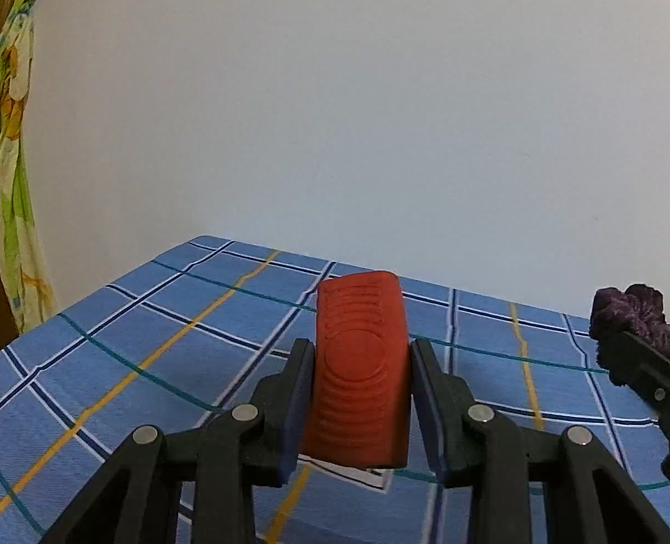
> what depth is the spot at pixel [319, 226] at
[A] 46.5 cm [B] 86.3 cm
[A]
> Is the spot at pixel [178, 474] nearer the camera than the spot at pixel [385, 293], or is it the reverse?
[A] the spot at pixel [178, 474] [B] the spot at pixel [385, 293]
[A]
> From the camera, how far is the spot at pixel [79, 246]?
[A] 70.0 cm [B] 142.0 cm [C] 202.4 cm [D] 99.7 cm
[A]
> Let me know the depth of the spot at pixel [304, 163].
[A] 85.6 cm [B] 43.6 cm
[B]
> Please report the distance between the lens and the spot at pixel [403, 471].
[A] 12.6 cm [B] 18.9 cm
[B]
